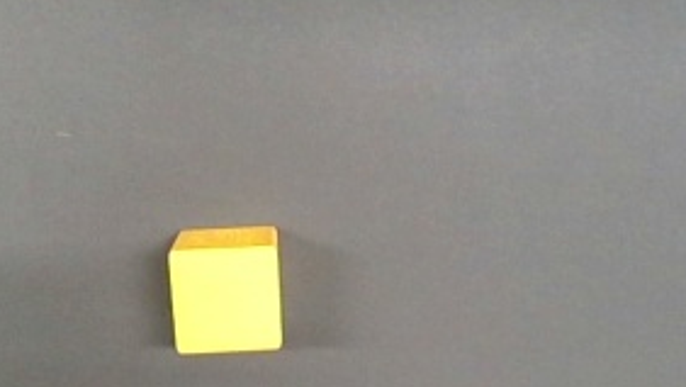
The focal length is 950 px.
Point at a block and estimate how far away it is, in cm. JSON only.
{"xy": [227, 310], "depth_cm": 44.2}
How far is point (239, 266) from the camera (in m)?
0.44
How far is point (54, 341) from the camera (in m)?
0.49
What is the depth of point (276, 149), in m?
0.47
